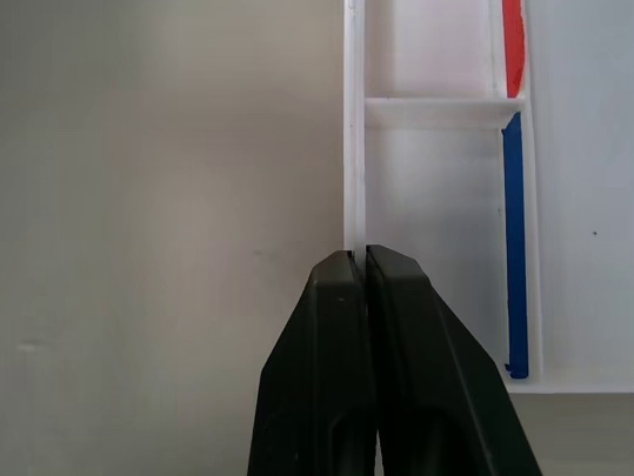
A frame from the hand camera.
Q1. what is distance between the surface at (x=282, y=0) and the surface at (x=575, y=210)
a. 1.4 inches
b. 3.8 inches
c. 2.3 inches
d. 0.8 inches
A1. b. 3.8 inches

Q2. what is distance between the surface at (x=293, y=219) and the surface at (x=212, y=341)
a. 1.4 inches
b. 0.8 inches
A2. a. 1.4 inches

Q3. what is distance between the surface at (x=306, y=102) and the surface at (x=352, y=356)
a. 5.9 inches
b. 3.1 inches
A3. b. 3.1 inches

